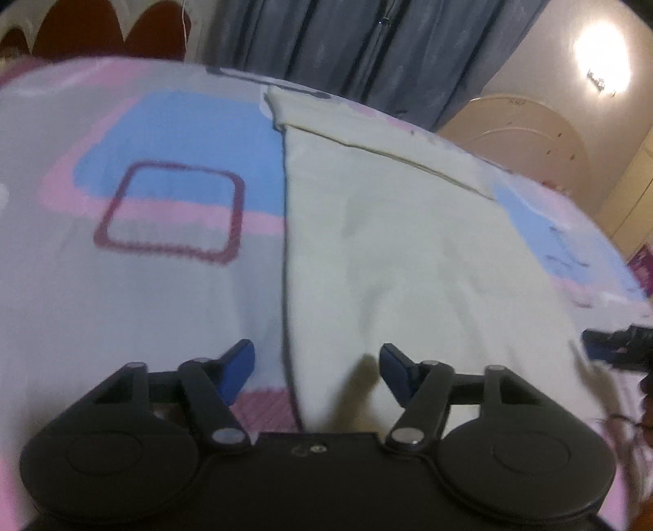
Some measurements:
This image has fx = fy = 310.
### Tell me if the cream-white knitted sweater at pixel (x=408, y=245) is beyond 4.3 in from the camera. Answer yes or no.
Yes

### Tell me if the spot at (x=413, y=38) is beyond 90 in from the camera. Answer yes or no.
No

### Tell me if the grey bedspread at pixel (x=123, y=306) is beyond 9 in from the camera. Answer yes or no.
No

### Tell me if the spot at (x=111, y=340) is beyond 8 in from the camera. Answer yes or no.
No

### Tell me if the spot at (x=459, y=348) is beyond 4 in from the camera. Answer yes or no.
Yes

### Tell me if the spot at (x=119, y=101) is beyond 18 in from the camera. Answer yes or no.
No

